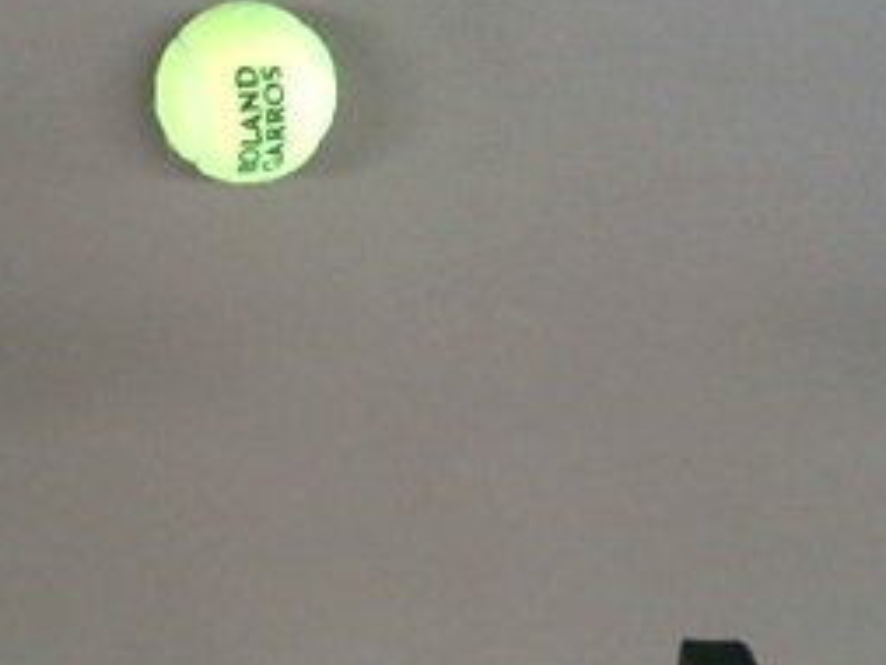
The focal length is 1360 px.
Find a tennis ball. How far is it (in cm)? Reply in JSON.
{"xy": [246, 78], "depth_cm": 48.6}
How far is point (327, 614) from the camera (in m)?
0.596
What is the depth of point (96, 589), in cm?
58.8
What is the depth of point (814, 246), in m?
0.574
